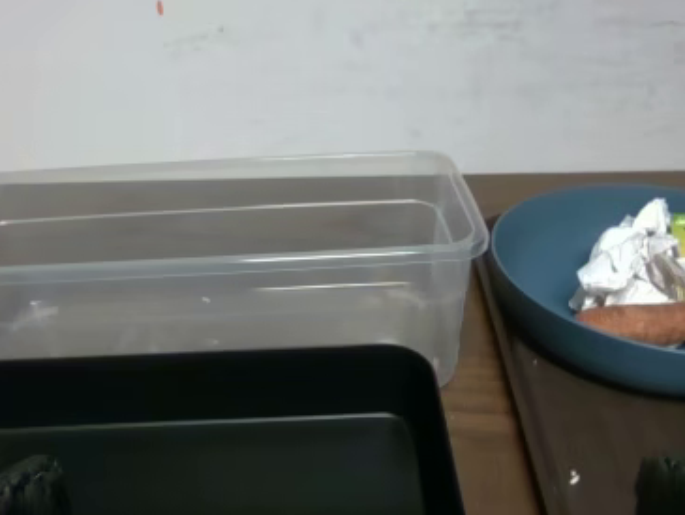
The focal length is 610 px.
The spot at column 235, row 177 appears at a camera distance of 40.8 centimetres.
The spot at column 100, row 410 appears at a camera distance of 33.5 centimetres.
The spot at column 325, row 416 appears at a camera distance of 33.4 centimetres.
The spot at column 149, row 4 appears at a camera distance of 55.2 centimetres.
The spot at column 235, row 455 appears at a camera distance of 31.3 centimetres.
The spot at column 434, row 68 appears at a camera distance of 56.9 centimetres.
